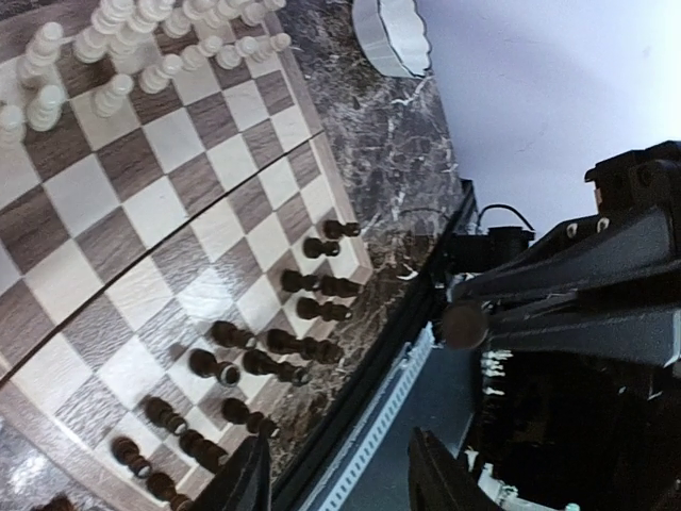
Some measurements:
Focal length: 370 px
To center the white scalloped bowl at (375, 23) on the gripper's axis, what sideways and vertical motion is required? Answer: right by 1.7 inches, up by 7.1 inches
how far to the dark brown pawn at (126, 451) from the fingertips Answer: 5.0 inches
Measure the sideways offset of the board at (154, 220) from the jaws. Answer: left by 3.7 inches
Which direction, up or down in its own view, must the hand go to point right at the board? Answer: up
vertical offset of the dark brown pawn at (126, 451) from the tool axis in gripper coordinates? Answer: down by 2.5 inches
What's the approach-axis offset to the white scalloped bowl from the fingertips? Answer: 13.8 inches
